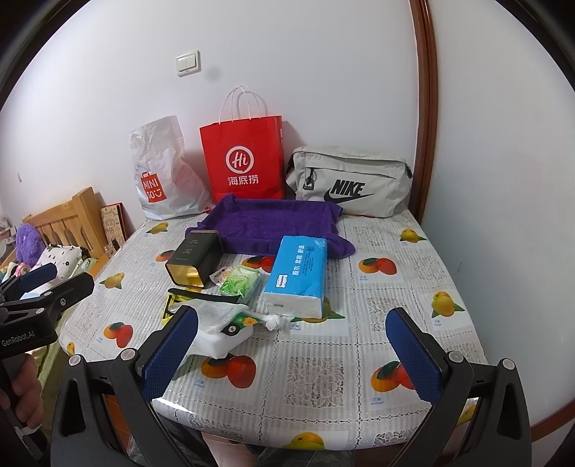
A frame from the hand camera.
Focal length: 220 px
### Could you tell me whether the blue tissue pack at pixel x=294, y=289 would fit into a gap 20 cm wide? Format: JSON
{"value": true}

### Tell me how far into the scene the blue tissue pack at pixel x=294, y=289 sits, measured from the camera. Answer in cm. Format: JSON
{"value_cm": 33.0}

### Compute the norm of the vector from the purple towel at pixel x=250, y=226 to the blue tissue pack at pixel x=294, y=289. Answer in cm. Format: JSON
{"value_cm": 30.5}

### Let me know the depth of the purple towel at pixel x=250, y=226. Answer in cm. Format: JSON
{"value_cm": 58.7}

